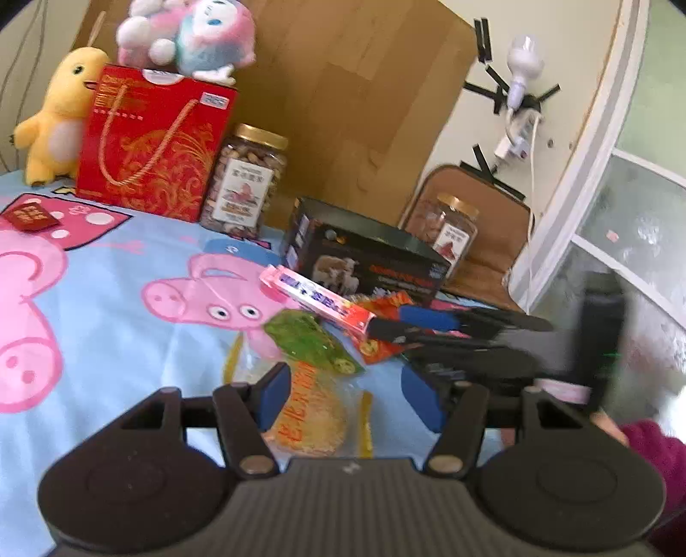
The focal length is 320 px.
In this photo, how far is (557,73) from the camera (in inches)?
20.90

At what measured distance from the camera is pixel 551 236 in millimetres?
723

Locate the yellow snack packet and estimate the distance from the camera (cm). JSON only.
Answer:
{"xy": [315, 418], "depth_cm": 18.3}

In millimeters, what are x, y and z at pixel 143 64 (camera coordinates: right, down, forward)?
(-277, -307, 271)

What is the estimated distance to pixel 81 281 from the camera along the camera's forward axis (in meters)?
0.201

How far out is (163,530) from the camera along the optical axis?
0.118ft

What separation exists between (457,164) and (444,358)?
55.8 centimetres

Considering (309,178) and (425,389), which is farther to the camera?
(309,178)

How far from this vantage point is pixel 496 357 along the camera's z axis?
179 millimetres

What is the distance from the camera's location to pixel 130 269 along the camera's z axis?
0.250 metres

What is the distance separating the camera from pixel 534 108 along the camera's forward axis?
1.715 feet

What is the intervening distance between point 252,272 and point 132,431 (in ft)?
0.993

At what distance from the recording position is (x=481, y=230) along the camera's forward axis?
0.700 metres

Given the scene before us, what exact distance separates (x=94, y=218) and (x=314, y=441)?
36.3 centimetres

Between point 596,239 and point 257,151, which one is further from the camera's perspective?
point 596,239

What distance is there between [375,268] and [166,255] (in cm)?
24.1

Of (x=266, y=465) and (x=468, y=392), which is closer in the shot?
(x=266, y=465)

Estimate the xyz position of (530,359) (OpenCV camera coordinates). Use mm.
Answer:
(117, 42, 181)
